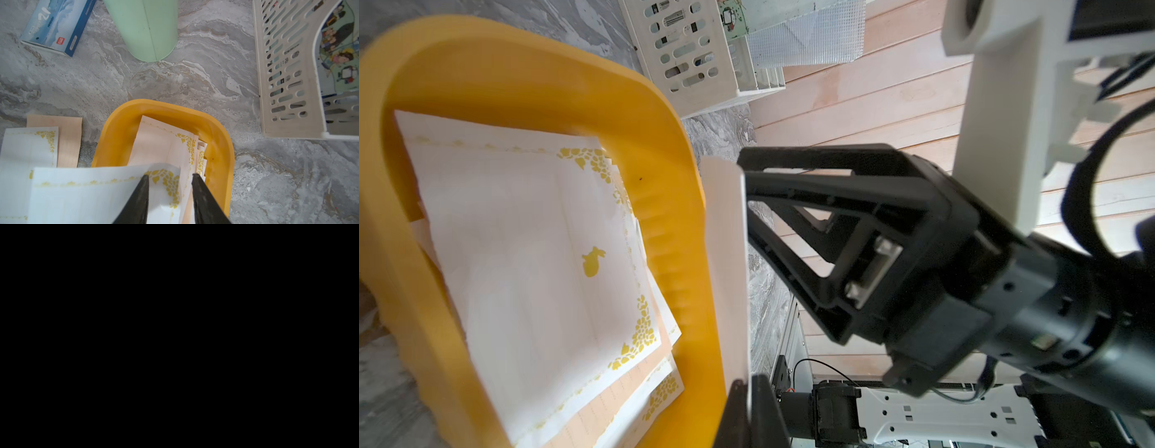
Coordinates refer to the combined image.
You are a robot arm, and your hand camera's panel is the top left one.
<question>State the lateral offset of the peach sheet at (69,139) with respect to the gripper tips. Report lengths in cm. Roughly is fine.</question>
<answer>Something like 19 cm to the left.</answer>
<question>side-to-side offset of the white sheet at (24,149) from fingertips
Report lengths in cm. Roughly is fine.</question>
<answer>Roughly 26 cm to the left for the white sheet at (24,149).</answer>
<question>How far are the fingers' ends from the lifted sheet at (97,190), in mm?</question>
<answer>Something like 51 mm.</answer>
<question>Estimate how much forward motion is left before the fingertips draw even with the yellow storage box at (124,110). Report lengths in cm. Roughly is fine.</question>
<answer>9 cm ahead.</answer>
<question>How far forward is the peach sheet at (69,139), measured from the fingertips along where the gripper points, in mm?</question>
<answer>Roughly 114 mm.</answer>
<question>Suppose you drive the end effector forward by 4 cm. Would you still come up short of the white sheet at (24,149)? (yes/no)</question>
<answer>Yes.</answer>
